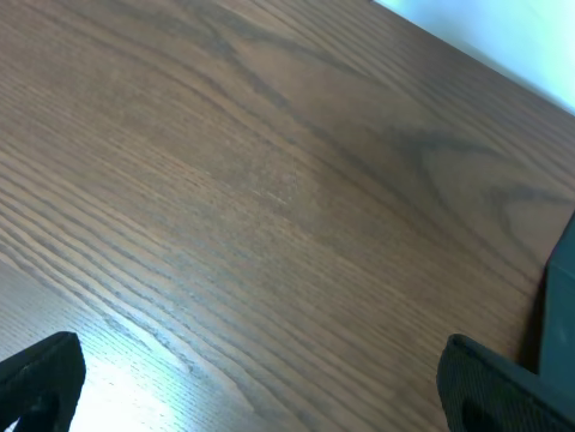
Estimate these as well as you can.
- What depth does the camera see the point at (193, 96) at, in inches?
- 12.8 in
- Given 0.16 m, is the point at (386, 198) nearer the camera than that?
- nope
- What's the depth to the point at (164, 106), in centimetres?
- 32.1 cm
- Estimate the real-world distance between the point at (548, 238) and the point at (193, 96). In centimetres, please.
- 32.2 cm
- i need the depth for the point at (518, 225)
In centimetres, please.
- 34.1 cm
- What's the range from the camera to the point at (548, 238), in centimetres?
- 34.2 cm
